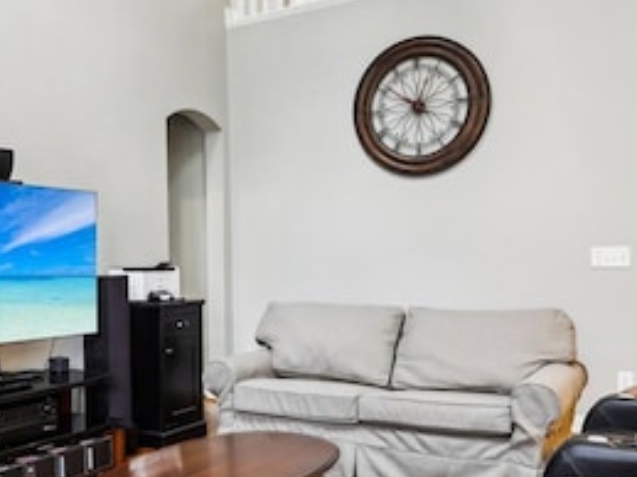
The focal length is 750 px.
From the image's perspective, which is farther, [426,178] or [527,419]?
[426,178]

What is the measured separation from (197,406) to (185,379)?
23cm

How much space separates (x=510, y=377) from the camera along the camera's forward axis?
162 inches

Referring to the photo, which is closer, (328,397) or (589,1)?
(328,397)

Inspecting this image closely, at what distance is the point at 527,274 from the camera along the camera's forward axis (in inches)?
196

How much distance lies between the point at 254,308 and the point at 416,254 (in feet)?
4.34

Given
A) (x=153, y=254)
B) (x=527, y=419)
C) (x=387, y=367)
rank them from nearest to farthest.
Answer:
(x=527, y=419)
(x=387, y=367)
(x=153, y=254)

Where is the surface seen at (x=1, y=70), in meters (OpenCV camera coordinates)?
(-1.77, -0.94, 4.00)

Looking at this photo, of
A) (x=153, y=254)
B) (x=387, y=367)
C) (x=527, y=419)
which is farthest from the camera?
(x=153, y=254)

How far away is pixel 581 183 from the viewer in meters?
4.87

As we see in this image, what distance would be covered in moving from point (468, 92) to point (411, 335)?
1.69m

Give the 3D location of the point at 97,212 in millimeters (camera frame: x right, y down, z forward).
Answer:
(-1359, -158, 4456)

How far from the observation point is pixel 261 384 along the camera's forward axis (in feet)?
13.6

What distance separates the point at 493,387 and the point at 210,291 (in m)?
2.51

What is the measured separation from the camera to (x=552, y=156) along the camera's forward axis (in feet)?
16.2

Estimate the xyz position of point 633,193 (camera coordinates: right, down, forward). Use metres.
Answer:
(1.75, -0.25, 4.75)

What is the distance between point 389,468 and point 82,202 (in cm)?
218

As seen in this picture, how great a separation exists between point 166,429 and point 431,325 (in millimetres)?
1656

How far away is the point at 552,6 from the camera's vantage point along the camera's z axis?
16.3 feet

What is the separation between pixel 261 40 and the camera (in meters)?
5.88

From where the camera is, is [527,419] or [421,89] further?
[421,89]

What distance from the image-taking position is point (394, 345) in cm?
447

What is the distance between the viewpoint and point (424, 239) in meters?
5.25
